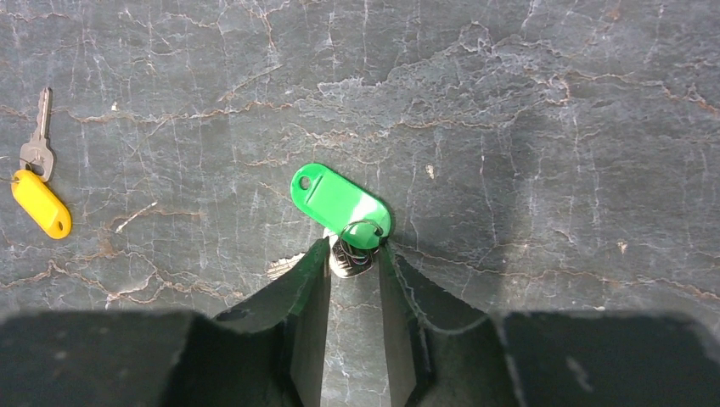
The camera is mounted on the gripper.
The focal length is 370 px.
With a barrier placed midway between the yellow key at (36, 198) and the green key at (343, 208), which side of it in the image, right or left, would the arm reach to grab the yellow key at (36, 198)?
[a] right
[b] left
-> b
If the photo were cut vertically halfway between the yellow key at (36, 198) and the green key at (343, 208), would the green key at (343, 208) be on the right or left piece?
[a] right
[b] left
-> a
